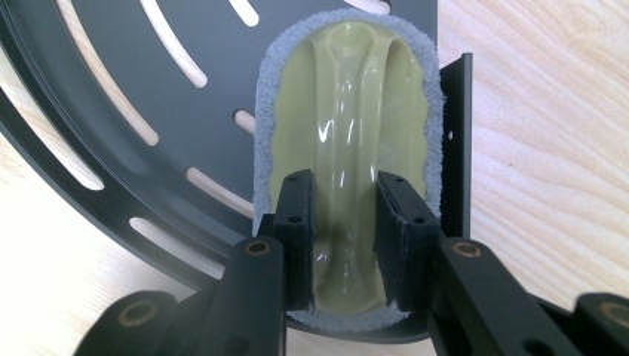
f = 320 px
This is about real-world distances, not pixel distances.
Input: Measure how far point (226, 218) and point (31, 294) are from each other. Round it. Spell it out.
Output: Twelve centimetres
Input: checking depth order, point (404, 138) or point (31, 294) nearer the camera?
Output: Point (404, 138)
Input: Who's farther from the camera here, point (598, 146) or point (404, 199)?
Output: Point (598, 146)
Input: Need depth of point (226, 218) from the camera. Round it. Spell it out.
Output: Seventeen centimetres
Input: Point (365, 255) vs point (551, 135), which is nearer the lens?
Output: Point (365, 255)
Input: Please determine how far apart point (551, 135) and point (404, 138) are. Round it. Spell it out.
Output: Eleven centimetres
